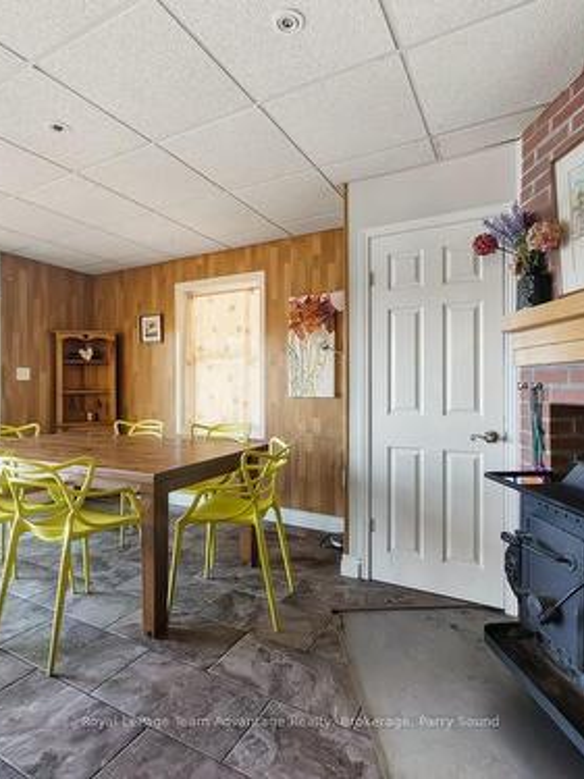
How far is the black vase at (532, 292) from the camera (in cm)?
191.5
